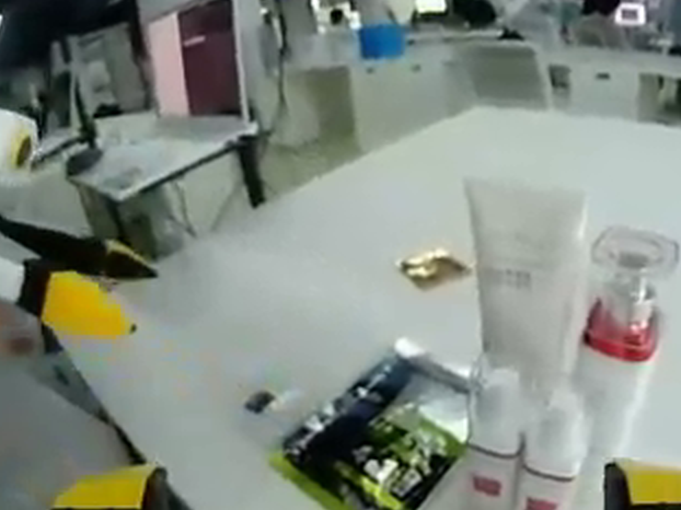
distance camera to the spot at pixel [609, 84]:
196.2cm
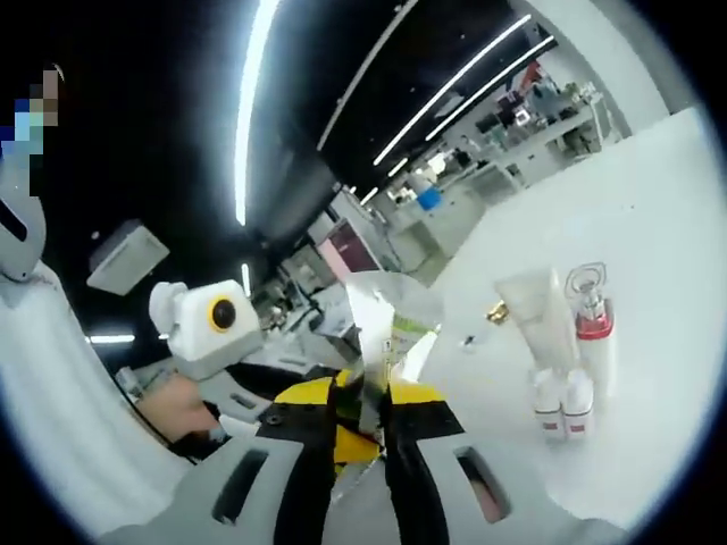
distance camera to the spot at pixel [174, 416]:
14.5cm
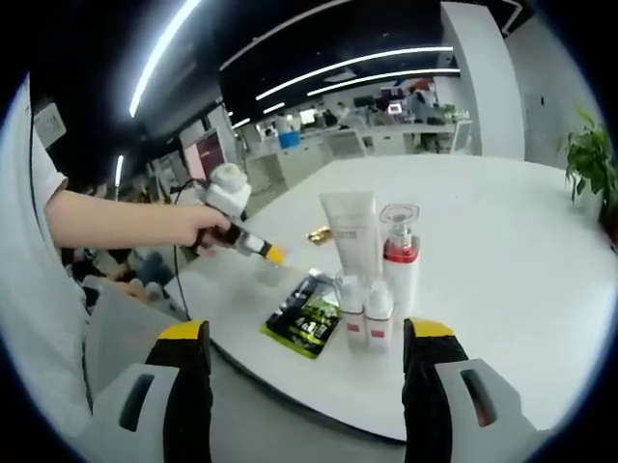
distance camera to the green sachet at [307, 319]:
30.0cm
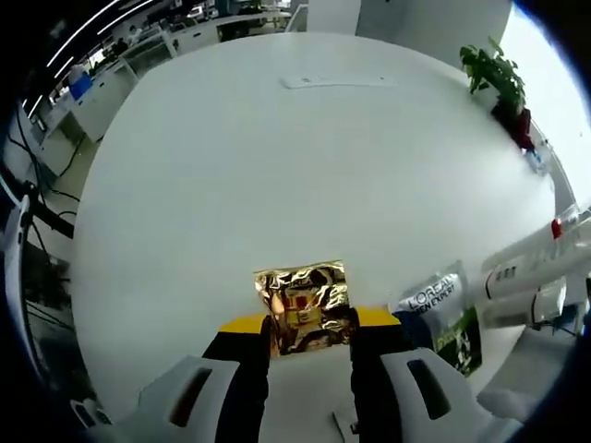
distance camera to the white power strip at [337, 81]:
30.6cm
